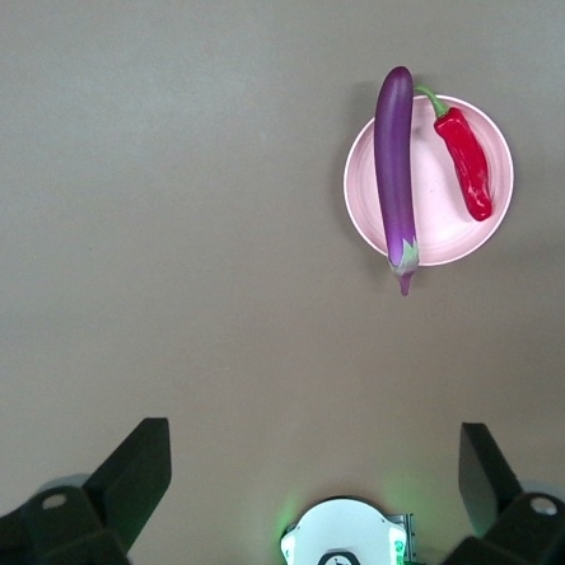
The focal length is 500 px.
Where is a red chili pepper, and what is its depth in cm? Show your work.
Location: (451, 125)
Edges: (440, 100), (490, 215)
Size in the image = √((490 − 440)² + (215 − 100)²) = 125 px
Actual size ≈ 14.4 cm
Distance from the camera = focal length × actual size ÷ size in the image = 500 × 14.4 ÷ 125 = 57.6 cm
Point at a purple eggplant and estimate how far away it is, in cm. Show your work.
Location: (395, 103)
Edges: (392, 70), (398, 279)
Size in the image = √((398 − 392)² + (279 − 70)²) = 209 px
Actual size ≈ 23.1 cm
Distance from the camera = focal length × actual size ÷ size in the image = 500 × 23.1 ÷ 209 = 55.3 cm
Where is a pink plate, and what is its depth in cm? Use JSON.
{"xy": [448, 234], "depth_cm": 61.3}
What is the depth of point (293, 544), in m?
0.704
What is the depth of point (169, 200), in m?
0.610
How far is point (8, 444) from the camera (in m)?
0.704
